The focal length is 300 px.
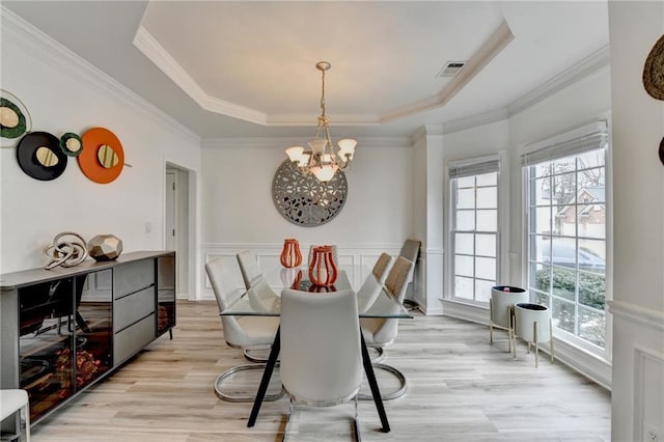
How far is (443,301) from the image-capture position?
4.14 metres

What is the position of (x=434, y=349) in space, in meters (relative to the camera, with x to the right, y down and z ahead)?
(1.04, 1.30, 3.04)

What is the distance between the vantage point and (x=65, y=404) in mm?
2037

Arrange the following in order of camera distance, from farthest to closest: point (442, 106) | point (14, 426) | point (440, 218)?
point (440, 218), point (442, 106), point (14, 426)

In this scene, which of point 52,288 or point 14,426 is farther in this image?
point 52,288

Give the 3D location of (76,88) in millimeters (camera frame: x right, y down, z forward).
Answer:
(-2107, -1090, 2461)

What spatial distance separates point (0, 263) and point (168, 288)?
1.44 meters

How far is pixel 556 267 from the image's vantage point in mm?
2877

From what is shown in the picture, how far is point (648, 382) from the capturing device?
1.16 metres

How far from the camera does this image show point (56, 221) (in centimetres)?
229

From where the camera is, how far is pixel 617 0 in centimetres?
126

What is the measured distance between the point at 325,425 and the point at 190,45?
2.96 meters

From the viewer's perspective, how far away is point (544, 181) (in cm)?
307

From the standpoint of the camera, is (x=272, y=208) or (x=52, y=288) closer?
(x=52, y=288)

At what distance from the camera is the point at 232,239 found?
15.6 ft

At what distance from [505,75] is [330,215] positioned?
282cm

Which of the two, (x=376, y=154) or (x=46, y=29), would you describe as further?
(x=376, y=154)

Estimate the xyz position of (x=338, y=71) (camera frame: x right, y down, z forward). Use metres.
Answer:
(0.06, -1.42, 2.84)

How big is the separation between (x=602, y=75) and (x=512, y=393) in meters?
2.57

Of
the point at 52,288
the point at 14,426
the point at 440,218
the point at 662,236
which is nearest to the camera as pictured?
the point at 662,236

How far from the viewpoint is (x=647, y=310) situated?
3.76ft

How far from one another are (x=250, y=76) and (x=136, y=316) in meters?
2.49

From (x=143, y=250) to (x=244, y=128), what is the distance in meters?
2.05
